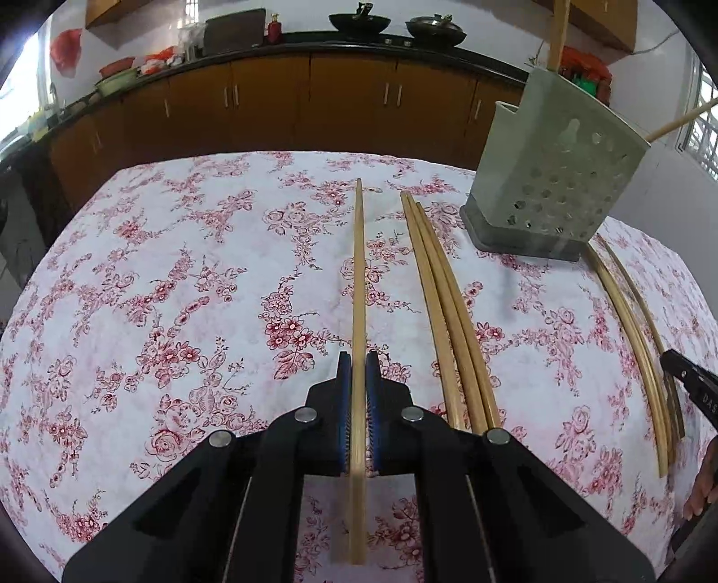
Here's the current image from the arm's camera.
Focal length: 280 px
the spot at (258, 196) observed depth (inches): 8.4
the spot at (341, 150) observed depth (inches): 48.1
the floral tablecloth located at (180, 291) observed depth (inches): 5.8
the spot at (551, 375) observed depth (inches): 5.1
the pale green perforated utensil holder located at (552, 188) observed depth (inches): 5.8
